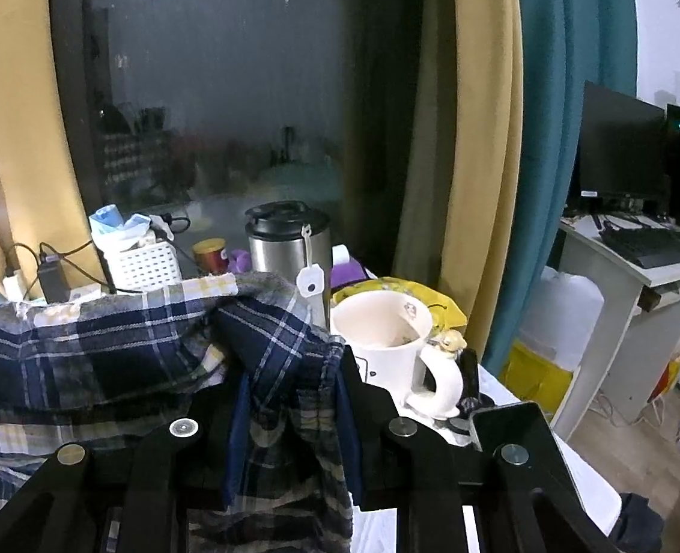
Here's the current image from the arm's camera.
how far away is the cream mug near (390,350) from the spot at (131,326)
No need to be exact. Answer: 24 centimetres.
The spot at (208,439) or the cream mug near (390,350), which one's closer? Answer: The spot at (208,439).
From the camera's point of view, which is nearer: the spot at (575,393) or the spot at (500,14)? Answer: The spot at (500,14).
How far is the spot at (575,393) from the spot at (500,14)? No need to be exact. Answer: 93 centimetres.
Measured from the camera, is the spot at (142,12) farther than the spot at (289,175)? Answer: No.
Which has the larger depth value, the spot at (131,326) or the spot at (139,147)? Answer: The spot at (139,147).
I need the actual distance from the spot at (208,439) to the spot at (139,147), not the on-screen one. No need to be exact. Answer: 56 centimetres.
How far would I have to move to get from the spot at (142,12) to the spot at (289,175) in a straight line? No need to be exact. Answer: 39 centimetres.
